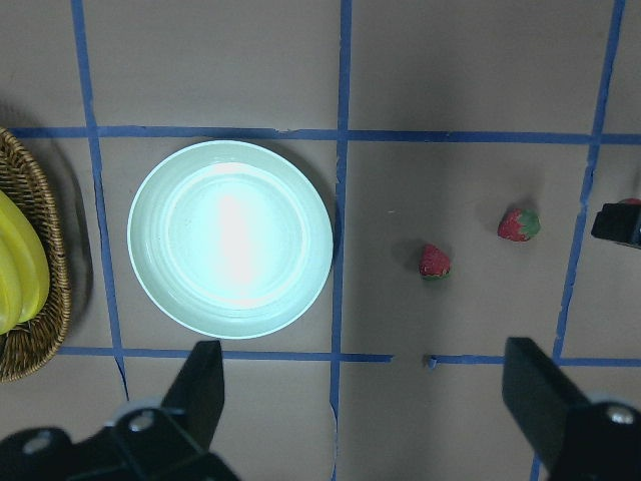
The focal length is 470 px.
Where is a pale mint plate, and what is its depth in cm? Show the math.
Location: (230, 243)
Endpoints: (137, 193), (323, 286)
Apparent span = sqrt((323 - 137)**2 + (286 - 193)**2) = 208 px
Actual span ~ 19.6 cm
Depth = focal length * actual span / apparent span = 470 * 19.6 / 208 = 44.3 cm
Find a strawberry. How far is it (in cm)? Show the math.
Location: (519, 225)
Endpoints: (519, 208), (519, 241)
Apparent span = 241 - 208 = 33 px
Actual span ~ 3.0 cm
Depth = focal length * actual span / apparent span = 470 * 3.0 / 33 = 42.7 cm
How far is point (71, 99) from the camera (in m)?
0.44
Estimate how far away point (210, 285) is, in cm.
47.9
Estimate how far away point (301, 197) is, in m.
0.44
